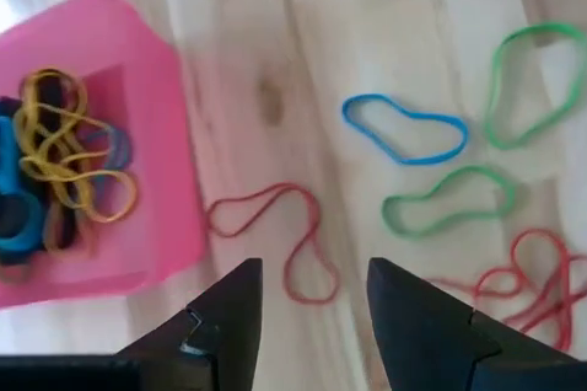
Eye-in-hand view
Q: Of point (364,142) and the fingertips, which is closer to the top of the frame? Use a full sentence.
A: Point (364,142) is closer to the top edge than the fingertips.
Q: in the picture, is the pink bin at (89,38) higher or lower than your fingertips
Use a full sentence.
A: The pink bin at (89,38) is higher in the picture.
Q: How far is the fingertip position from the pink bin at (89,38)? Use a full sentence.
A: Measured at the fingertips, my distance to the pink bin at (89,38) is 10.6 in.
